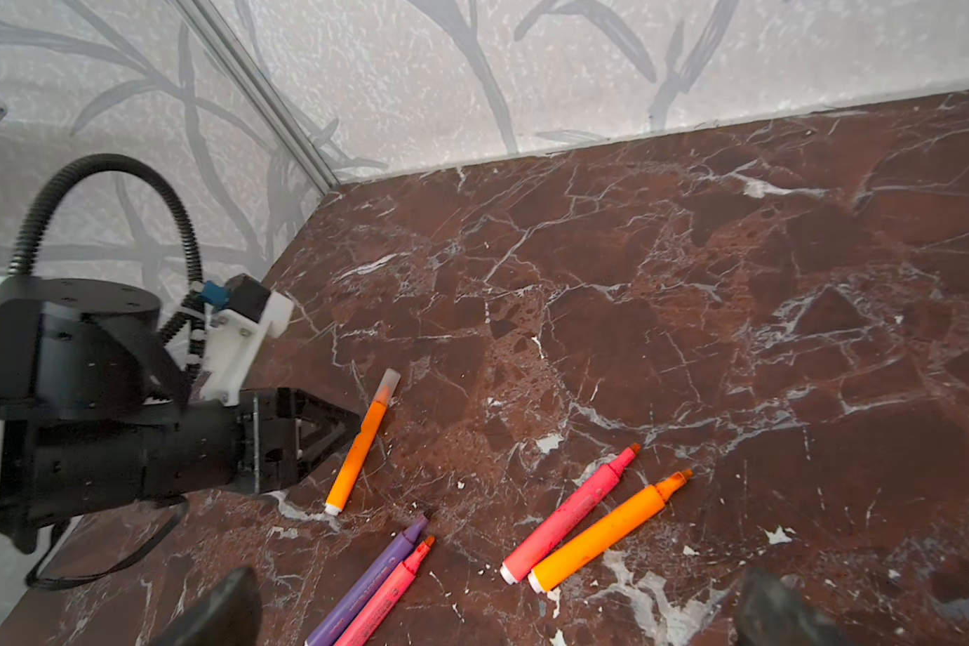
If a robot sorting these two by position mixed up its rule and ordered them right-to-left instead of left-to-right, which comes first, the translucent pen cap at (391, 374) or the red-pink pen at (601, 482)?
The red-pink pen.
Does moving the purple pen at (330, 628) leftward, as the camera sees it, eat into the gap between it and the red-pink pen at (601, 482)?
No.
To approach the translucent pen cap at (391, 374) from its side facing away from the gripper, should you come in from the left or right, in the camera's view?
Left.
